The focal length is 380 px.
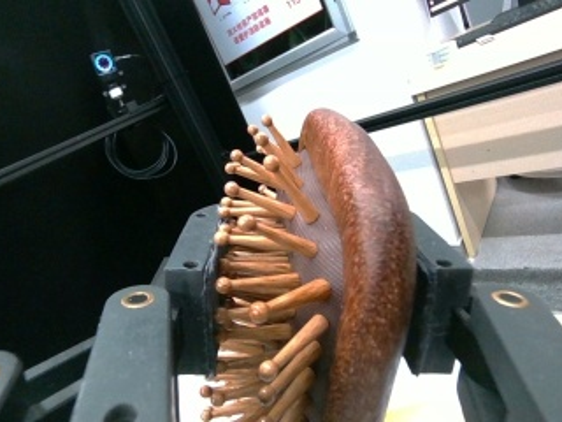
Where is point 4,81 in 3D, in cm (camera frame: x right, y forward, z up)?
(-83.9, 111.5, 39.2)

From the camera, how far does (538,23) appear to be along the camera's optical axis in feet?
3.56

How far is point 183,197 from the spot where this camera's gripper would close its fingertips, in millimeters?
1474

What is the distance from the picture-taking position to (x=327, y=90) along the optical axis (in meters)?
1.41

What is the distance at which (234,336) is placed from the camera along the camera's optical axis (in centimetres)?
8.9

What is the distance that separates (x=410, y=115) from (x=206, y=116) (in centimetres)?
78.7

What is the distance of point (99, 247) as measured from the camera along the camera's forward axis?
4.319 feet

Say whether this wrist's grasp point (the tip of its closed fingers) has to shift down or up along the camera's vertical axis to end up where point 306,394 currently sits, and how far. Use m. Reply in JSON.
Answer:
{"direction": "down", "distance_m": 0.034}

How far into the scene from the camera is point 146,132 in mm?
1453

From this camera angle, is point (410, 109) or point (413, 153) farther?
point (413, 153)

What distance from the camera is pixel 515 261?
1.39m

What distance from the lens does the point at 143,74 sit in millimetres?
1393

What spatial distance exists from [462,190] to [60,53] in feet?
4.91

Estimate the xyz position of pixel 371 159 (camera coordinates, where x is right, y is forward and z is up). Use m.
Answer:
(0.019, 0.083, 0.011)

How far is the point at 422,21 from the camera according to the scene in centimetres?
141.5

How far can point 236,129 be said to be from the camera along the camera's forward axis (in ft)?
4.78

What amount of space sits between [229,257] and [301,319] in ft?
0.08

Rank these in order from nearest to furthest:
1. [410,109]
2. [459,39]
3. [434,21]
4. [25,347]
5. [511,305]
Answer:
[511,305] < [410,109] < [25,347] < [459,39] < [434,21]

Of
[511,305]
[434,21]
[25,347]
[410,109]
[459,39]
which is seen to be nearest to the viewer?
[511,305]

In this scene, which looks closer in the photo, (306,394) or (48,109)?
(306,394)

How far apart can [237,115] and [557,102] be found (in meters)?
1.00

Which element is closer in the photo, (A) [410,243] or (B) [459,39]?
(A) [410,243]

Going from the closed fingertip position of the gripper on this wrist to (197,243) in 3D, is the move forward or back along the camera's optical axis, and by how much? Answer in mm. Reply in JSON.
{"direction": "back", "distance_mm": 21}

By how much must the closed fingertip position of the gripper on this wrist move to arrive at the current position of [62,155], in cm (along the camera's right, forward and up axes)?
(-69.0, 105.1, 18.0)

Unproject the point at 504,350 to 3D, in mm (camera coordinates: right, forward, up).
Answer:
(37, 64, -23)

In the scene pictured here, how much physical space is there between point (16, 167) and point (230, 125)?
722 mm
